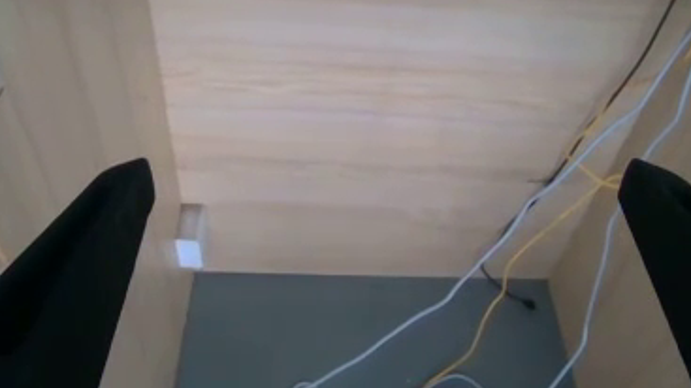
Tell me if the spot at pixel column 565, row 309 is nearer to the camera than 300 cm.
Yes.
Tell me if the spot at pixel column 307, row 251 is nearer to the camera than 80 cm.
No.
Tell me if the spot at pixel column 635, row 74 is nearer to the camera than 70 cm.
No.
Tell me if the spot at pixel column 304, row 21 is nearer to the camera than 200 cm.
Yes.
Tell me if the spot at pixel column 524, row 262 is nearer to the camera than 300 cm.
Yes.
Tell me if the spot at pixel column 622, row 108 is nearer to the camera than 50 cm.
No.
